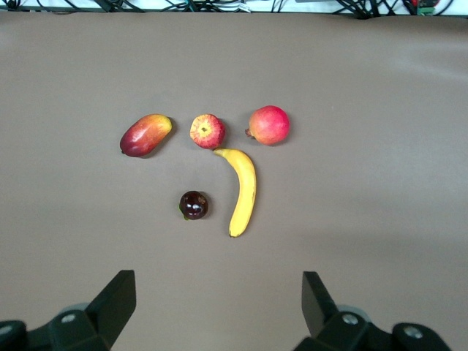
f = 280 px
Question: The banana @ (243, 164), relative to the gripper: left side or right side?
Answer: Right.

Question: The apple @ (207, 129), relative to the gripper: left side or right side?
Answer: Left.

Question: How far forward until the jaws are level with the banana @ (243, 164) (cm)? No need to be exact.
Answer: 42 centimeters.

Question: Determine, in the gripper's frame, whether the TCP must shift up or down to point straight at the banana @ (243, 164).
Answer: Up.

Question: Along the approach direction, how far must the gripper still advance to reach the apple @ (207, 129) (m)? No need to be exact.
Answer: 0.40 meters.

